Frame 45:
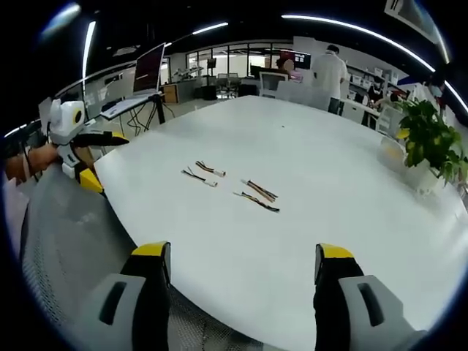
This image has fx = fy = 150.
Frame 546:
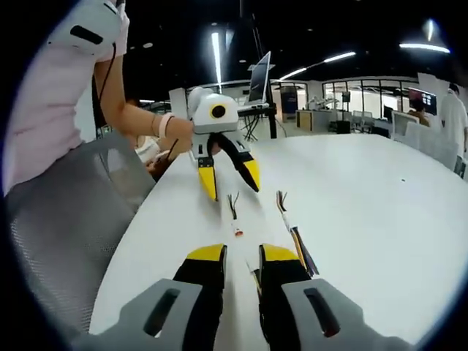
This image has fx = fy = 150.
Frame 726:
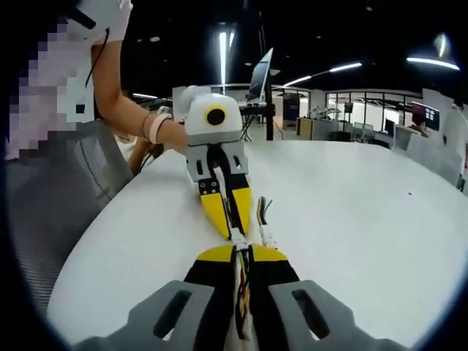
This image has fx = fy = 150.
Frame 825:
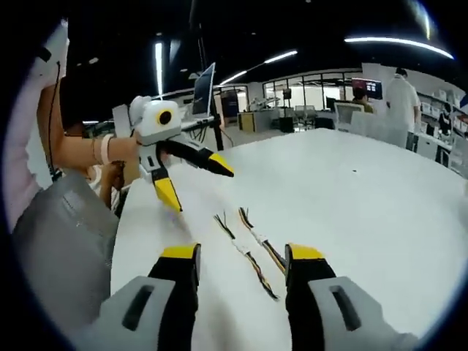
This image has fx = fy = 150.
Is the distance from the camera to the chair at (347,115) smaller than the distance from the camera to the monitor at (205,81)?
No
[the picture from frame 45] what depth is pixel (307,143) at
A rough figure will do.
Around 0.5 m
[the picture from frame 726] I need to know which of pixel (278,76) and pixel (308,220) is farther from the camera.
Pixel (278,76)
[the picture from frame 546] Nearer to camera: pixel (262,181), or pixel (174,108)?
Pixel (262,181)
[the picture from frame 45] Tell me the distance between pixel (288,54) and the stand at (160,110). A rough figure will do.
Around 3.2 m
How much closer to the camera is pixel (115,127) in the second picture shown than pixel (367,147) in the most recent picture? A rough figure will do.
0.2 m
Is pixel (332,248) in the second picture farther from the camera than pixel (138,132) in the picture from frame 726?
No
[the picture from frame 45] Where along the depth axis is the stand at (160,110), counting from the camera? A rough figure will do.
Around 0.7 m
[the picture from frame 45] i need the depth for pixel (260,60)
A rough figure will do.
Around 4.5 m
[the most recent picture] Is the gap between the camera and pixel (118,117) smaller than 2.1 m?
No
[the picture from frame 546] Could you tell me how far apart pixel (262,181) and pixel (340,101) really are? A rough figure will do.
Around 5.9 m
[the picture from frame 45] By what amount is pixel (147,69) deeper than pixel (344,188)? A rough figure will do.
Around 0.2 m
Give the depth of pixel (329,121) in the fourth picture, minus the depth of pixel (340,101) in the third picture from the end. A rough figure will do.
-0.6 m
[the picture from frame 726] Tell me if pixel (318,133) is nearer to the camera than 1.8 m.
No
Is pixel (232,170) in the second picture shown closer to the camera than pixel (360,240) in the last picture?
No
